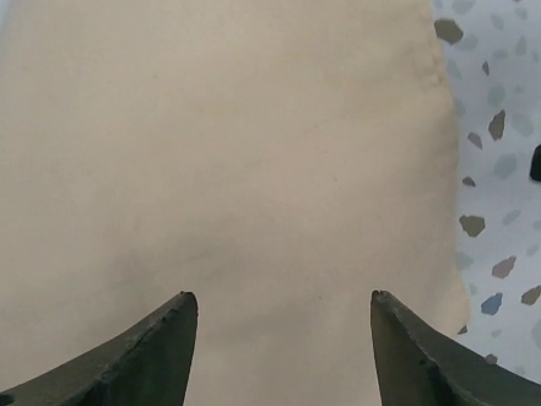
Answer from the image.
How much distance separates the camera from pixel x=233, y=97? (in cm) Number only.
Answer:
26.4
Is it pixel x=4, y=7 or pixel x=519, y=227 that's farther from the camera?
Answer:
pixel x=519, y=227
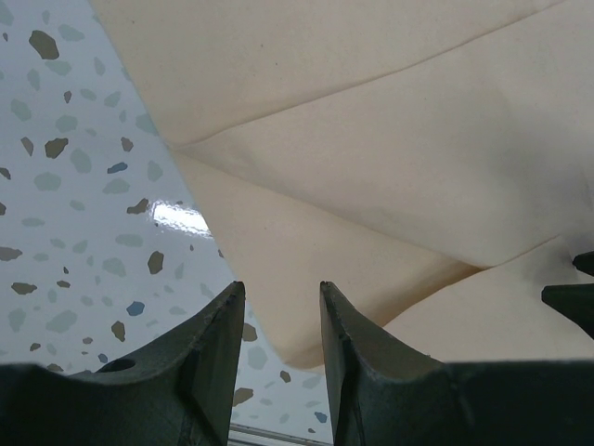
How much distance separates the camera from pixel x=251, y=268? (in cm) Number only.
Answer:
30.5
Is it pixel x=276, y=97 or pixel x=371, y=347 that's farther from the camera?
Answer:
pixel x=276, y=97
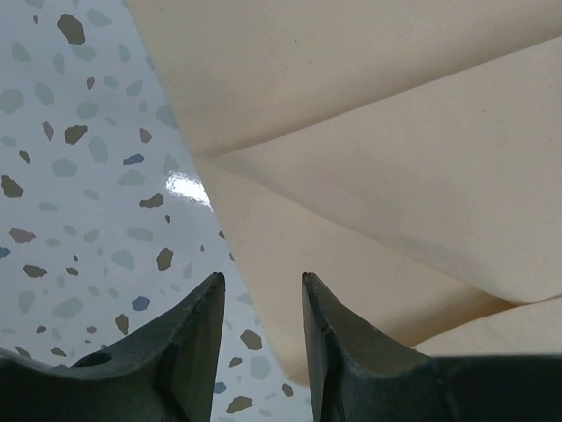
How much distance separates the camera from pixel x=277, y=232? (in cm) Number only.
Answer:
28.8
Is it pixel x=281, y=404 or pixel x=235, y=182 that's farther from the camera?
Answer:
pixel x=281, y=404
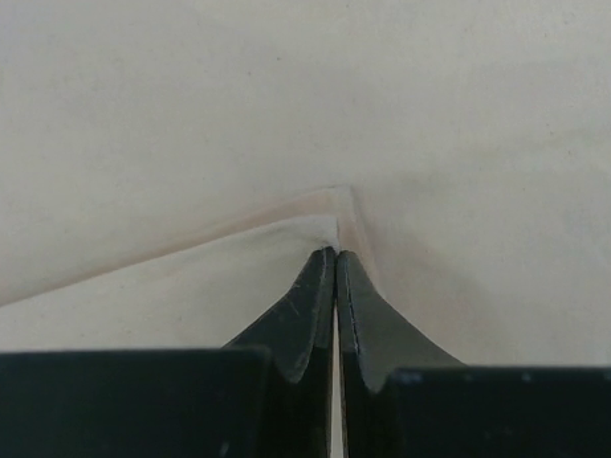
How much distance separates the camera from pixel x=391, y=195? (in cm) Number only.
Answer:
18.9
